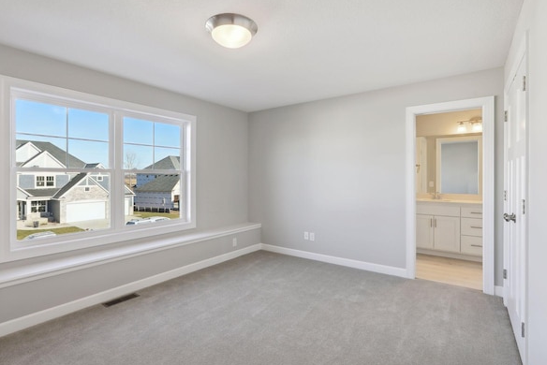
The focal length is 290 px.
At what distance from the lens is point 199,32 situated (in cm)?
234

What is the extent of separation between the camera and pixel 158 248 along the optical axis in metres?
3.48

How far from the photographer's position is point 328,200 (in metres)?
4.40

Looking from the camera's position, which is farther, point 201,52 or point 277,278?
point 277,278

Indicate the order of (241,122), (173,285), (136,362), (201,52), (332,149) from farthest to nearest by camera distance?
(241,122), (332,149), (173,285), (201,52), (136,362)

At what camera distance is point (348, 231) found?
4.20 metres

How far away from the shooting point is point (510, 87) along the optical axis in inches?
104

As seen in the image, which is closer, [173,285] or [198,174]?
[173,285]

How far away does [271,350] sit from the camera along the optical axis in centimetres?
220

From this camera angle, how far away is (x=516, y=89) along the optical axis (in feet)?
7.63

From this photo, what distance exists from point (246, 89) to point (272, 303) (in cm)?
268

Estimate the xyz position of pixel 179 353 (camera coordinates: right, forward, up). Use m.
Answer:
(-0.70, 2.15, -1.27)

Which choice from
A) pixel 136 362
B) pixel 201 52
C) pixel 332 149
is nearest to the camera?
pixel 136 362

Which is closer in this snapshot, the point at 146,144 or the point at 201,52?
the point at 201,52

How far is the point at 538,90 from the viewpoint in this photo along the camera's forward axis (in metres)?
1.54

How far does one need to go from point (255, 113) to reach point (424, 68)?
2827 millimetres

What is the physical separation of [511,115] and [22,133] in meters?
4.54

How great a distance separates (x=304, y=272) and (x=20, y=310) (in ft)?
9.80

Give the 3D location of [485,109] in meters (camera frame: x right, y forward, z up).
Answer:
(2.34, 3.23, 0.81)

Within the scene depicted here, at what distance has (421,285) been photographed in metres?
3.46

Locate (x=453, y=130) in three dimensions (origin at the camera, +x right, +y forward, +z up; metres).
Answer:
(3.08, 4.99, 0.89)

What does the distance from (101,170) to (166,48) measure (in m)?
1.64

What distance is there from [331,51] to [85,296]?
339cm
